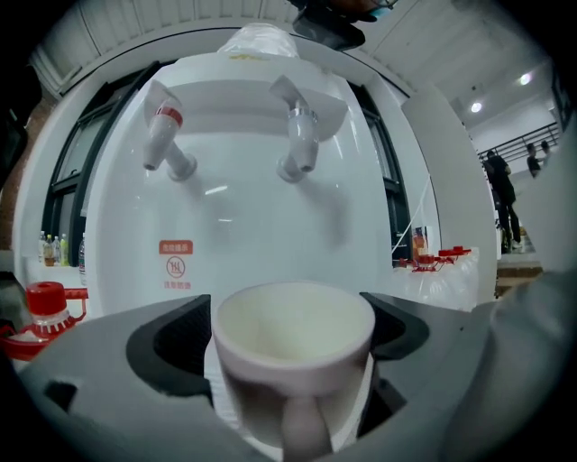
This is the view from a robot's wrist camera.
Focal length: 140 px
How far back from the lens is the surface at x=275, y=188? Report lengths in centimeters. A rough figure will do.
About 13 cm from the camera.
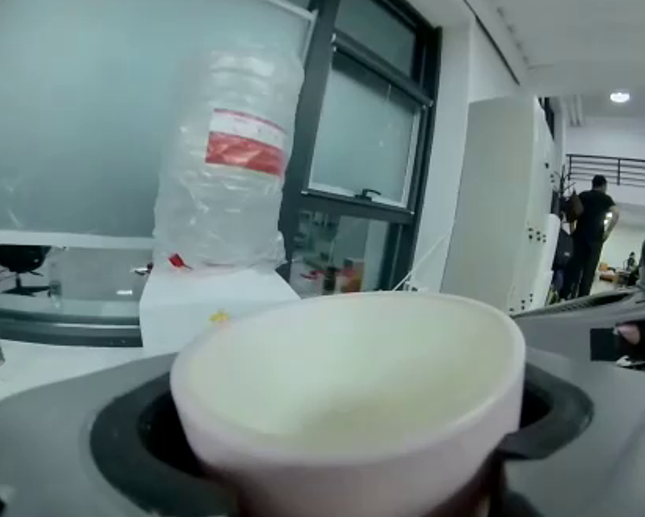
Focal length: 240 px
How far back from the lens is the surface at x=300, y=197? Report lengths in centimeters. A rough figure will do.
About 102 cm from the camera.
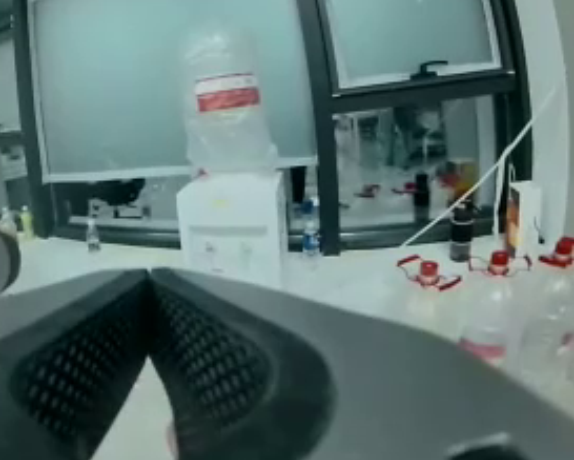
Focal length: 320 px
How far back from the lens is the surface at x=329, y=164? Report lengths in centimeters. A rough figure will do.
About 142 cm from the camera.
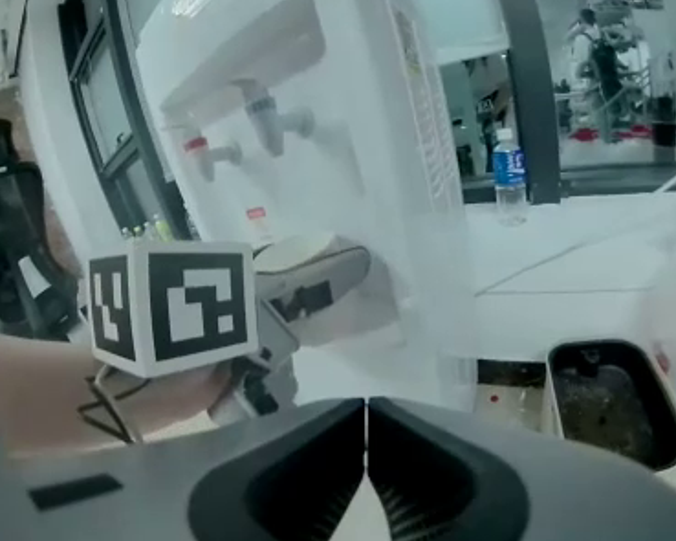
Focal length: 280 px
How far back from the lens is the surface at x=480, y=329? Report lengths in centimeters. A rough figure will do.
About 53 cm from the camera.
